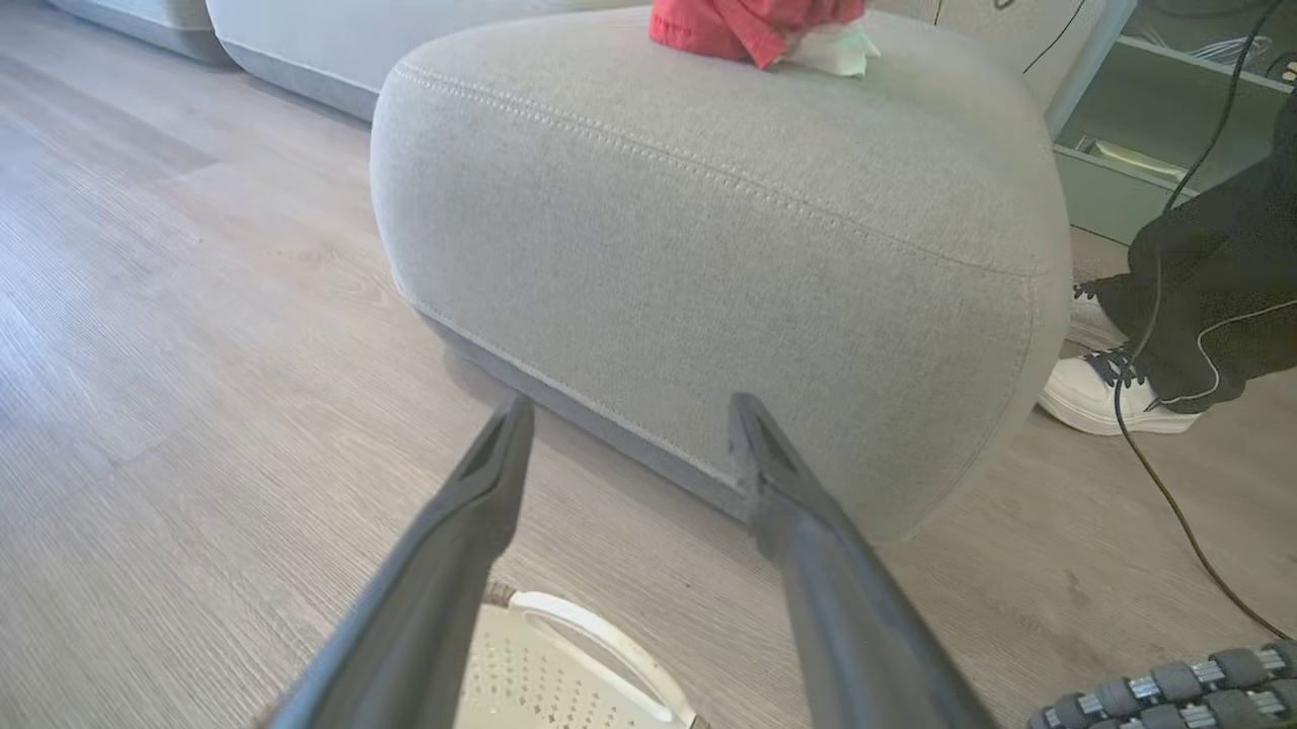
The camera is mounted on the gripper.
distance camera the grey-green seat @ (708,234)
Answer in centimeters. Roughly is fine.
about 30 cm
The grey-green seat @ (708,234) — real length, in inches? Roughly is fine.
about 22 in
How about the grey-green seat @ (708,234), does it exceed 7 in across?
yes
